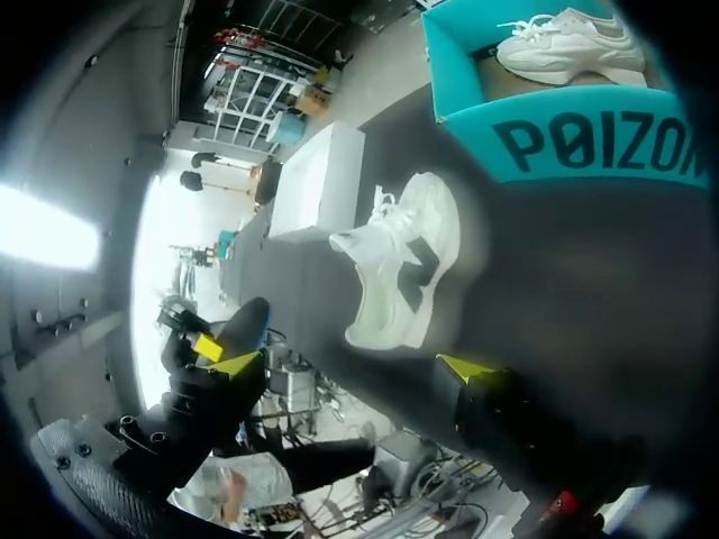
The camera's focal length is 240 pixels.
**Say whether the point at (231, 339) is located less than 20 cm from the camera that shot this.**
no

